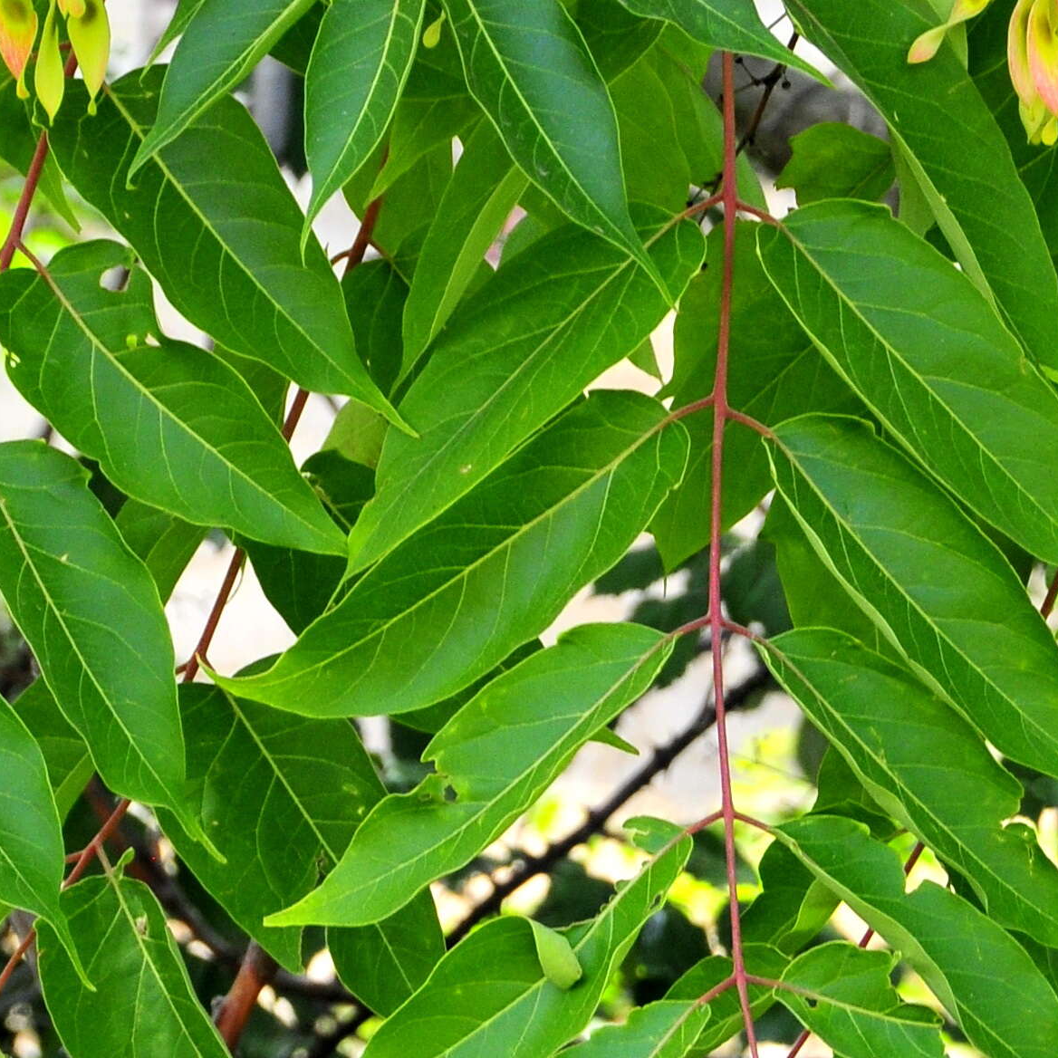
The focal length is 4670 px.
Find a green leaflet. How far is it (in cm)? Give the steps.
Pixel: (487, 568)
Edges: (265, 708), (685, 425)
Apparent size = √((685 − 265)² + (708 − 425)²) = 506 px
Physical size ≈ 9.9 cm
Depth = focal length × physical size ÷ apparent size = 4670 × 9.9 ÷ 506 = 91.4 cm
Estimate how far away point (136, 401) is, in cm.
92.4
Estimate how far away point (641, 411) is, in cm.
92.0
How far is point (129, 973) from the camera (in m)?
0.97
